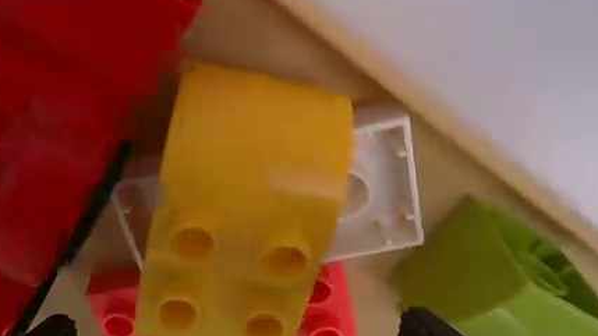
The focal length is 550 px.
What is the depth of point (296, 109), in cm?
9.3
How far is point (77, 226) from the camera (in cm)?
9.7
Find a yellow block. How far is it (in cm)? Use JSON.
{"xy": [254, 174], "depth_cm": 9.1}
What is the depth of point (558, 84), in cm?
12.0
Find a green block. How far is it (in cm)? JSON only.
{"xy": [492, 278], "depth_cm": 10.9}
